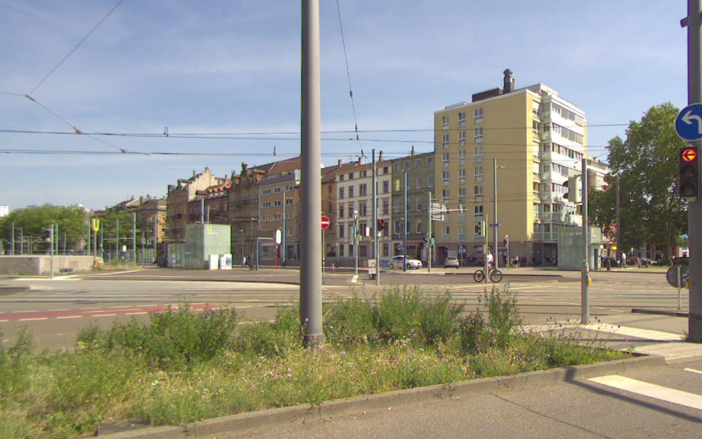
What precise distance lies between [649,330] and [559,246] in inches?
1685

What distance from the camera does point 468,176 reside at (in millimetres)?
70384

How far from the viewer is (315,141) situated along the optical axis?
6.39 metres

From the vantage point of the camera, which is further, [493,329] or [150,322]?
[493,329]

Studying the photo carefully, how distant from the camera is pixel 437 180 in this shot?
74656 millimetres

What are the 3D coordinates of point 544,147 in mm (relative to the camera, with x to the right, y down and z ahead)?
(26991, -9630, 66639)

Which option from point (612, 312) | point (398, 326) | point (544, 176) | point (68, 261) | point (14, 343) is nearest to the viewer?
point (398, 326)

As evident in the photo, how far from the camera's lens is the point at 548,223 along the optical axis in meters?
65.7

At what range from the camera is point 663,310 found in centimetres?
1147

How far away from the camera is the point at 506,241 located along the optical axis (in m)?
65.4

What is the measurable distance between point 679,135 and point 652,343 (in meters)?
3.40

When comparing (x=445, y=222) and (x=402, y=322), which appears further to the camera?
(x=445, y=222)

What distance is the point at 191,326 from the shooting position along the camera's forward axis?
21.4 feet

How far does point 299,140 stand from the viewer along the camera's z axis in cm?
649

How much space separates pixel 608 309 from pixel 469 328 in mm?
6964

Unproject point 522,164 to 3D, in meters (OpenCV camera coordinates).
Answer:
(22.91, -7.15, 64.13)

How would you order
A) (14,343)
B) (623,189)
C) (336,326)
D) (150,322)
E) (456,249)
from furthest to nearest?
(456,249), (623,189), (14,343), (336,326), (150,322)

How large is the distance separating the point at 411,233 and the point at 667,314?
67309 millimetres

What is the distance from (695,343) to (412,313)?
14.6ft

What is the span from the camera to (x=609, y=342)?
7.41 meters

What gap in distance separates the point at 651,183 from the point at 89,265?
6060 centimetres

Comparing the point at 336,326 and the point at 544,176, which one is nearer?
the point at 336,326

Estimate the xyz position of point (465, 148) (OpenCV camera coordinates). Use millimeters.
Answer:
(16862, -10021, 71068)
